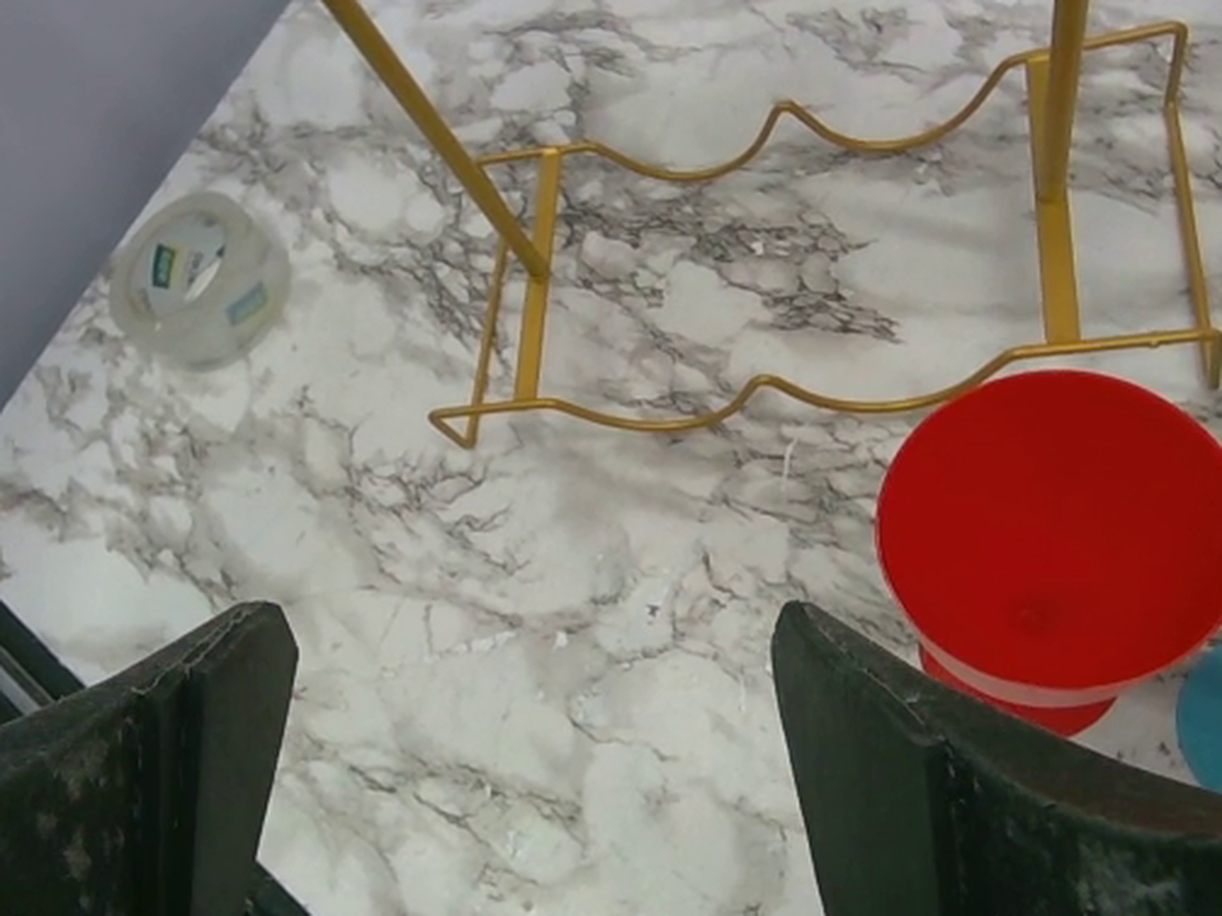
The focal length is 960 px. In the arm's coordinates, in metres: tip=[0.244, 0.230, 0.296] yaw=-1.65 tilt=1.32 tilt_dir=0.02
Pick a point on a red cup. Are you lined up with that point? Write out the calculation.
Red cup: at (1067, 521)
Where the gripper would land, going straight down: (813, 818)
Offset right in the picture: about 0.101 m
Offset up in the picture: about 0.065 m
Picture right, in the arm's axes = (cos(yaw), sin(yaw)) = (cos(-1.65), sin(-1.65)) = (-0.079, -0.997)
Picture up, in the arm's axes = (-sin(yaw), cos(yaw)) = (0.997, -0.079)
Move = offset right * picture right + offset up * picture up = 0.101 * (-0.079, -0.997) + 0.065 * (0.997, -0.079) = (0.057, -0.106) m
Target = tip + move = (0.244, 0.230) + (0.057, -0.106) = (0.301, 0.124) m
Distance to move = sqrt(0.057^2 + (-0.106)^2) = 0.120 m
Lined up (within 0.02 m)? 0.120 >= 0.02, so no
